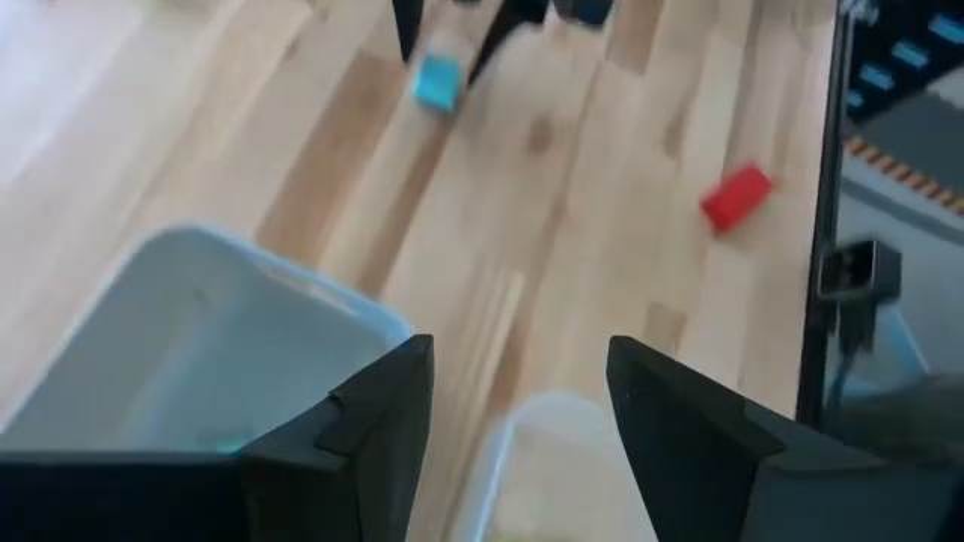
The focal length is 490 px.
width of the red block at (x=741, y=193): 3.1 centimeters.
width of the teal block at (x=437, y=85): 3.1 centimeters.
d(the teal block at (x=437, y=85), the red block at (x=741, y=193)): 24.8 centimeters.
